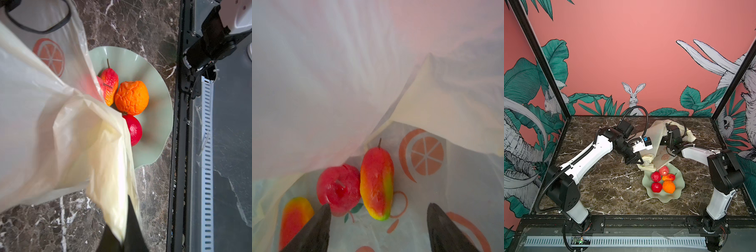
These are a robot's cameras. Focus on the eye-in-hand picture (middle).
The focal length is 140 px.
hand lined up w/ the red-yellow pear at [377, 183] to within 0.02m?
Options: Yes | No
No

Distance between end-effector fingertips and the red apple at [338, 189]?
Options: 0.027m | 0.118m | 0.056m | 0.013m
0.118m

Estimate how much forward motion is left before the fingertips draw level with the red-yellow pear at [377, 183].
Options: 0.018m | 0.070m | 0.035m
0.070m

